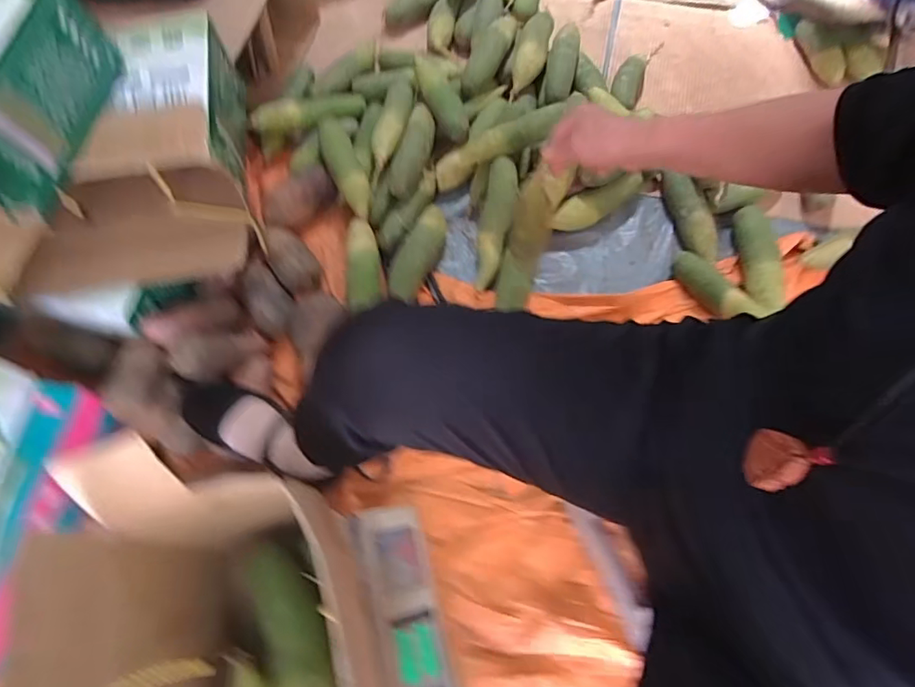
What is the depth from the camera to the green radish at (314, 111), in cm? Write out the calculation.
Edge pixels: (249, 119), (364, 108)
Real size across the line of sight: about 22.1 cm
Size in pixels = sqrt((364 - 249)^2 + (119 - 108)^2) = 116 px
Focal length: about 510 px
Distance from the camera = focal length * real size / size in pixels = 510 * 22.1 / 116 = 97.2 cm
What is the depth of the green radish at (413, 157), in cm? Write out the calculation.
Edge pixels: (430, 111), (394, 197)
Real size across the line of sight: about 17.0 cm
Size in pixels = sqrt((430 - 394)^2 + (197 - 111)^2) = 93 px
Distance from the camera = focal length * real size / size in pixels = 510 * 17.0 / 93 = 93.2 cm
